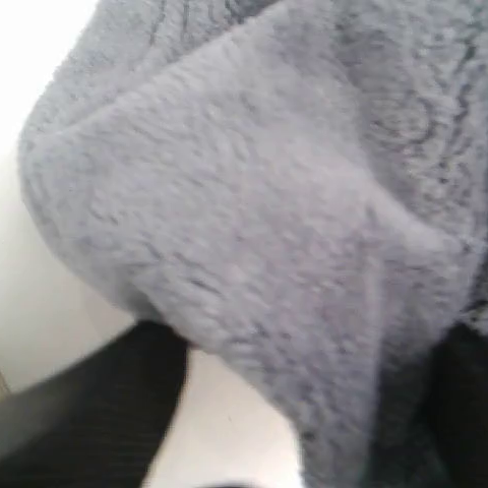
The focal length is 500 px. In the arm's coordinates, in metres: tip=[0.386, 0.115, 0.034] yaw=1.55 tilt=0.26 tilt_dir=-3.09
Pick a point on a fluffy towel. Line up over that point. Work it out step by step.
Fluffy towel: pixel (324, 234)
Going straight down, the gripper lands at: (302, 363)
Offset right in the picture ≈ 0.003 m
Offset up in the picture ≈ 0.033 m
Picture right, in the arm's axes = (cos(yaw), sin(yaw)) = (cos(1.55), sin(1.55)) = (0.021, 1.000)
Picture up, in the arm's axes = (-sin(yaw), cos(yaw)) = (-1.000, 0.021)
Move = offset right · picture right + offset up · picture up = 0.003 · (0.021, 1.000) + 0.033 · (-1.000, 0.021) = (-0.033, 0.004) m
New position = tip + move = (0.386, 0.115) + (-0.033, 0.004) = (0.353, 0.119) m
Distance to move = √((-0.033)² + 0.004²) = 0.033 m
Already lined up (within 0.02 m)? 0.033 ≥ 0.02, so no
